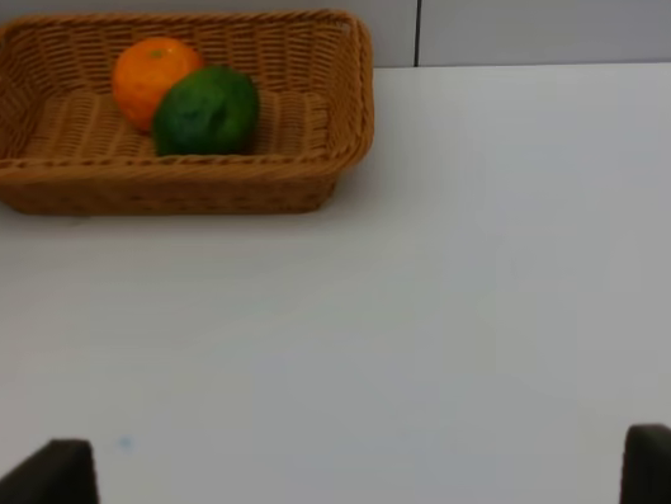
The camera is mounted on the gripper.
the tan basket at pixel (157, 194) distance from viewpoint: 0.527 m
camera depth of the point at (625, 243): 0.522 m
the point at (570, 34) depth value: 0.661 m
